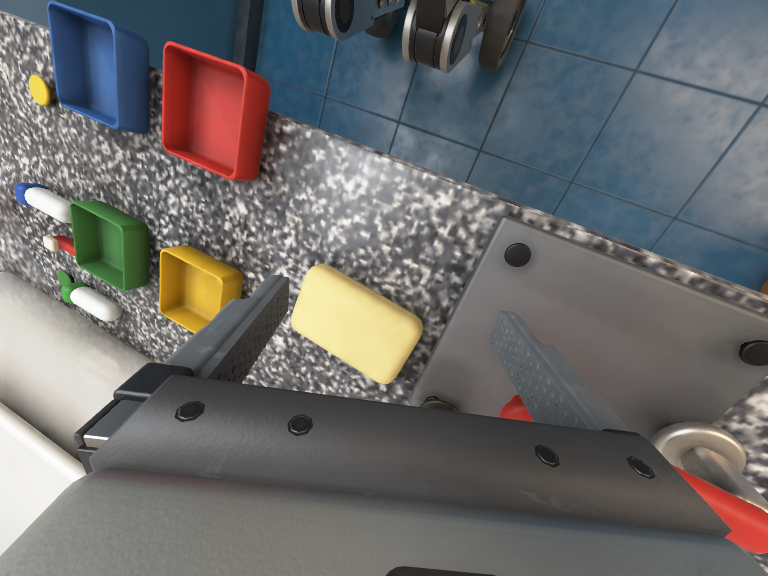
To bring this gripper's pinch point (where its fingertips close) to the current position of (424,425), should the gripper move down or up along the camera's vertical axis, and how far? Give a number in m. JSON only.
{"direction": "down", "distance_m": 0.017}

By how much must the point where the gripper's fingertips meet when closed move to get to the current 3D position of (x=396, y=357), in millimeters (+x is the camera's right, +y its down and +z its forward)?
(5, 44, 76)

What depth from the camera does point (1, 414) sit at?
261 mm

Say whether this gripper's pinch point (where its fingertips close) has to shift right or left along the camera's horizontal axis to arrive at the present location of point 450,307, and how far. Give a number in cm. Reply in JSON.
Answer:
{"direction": "right", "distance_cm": 4.9}

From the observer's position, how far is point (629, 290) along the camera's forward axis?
17.7cm

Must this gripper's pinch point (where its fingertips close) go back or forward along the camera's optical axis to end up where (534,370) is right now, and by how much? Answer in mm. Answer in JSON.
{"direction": "back", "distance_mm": 37}

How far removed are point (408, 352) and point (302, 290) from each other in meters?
0.102

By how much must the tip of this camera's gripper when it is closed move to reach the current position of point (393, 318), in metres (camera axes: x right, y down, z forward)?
(0.002, 0.012, 0.070)

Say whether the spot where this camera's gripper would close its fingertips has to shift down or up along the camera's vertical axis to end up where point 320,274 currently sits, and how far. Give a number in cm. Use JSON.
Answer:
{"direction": "up", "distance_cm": 2.3}

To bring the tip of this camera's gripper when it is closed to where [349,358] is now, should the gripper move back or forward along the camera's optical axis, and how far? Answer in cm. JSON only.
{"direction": "forward", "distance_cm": 9.1}

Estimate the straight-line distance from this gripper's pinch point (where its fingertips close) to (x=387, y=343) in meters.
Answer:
0.081

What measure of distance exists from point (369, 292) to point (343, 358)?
63 millimetres

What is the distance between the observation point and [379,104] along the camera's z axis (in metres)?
0.996

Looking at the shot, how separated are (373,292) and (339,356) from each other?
0.064 metres

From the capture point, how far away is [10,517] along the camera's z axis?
13.53 inches

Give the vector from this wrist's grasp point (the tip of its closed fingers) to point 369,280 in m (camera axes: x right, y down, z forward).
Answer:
(-0.018, -0.018, 0.096)

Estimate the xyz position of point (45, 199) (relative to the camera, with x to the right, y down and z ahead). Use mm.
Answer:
(-390, -102, 328)

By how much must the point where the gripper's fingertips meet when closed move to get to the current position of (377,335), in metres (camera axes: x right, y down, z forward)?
(-0.011, 0.026, 0.075)

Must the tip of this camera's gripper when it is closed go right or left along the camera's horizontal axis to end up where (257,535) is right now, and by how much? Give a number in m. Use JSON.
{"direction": "left", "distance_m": 0.022}

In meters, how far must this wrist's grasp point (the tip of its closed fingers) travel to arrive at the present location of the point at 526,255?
0.097
